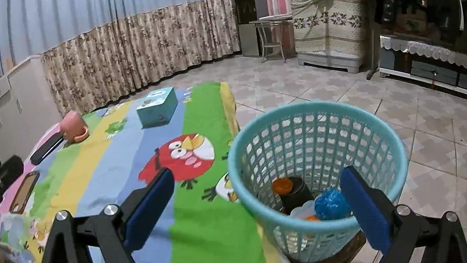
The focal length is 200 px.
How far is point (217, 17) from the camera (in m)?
2.756
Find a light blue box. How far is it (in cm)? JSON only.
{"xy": [155, 109], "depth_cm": 39.8}
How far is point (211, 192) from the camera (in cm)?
23.0
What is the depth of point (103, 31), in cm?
171.7
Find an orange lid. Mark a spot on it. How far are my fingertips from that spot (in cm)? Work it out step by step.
Where the fingertips would meet: at (257, 164), depth: about 12.9 cm
Orange lid: at (282, 185), depth: about 38.3 cm
Forward = object depth - fingertip depth = 38.3 - 12.9 = 25.4 cm
Right of the fingertips: about 5.1 cm
Down from the fingertips: about 11.8 cm
Straight-line distance = sqrt(forward^2 + right^2 + down^2) = sqrt(25.4^2 + 5.1^2 + 11.8^2) = 28.5 cm
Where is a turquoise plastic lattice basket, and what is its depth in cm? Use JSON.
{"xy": [309, 141], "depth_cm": 38.9}
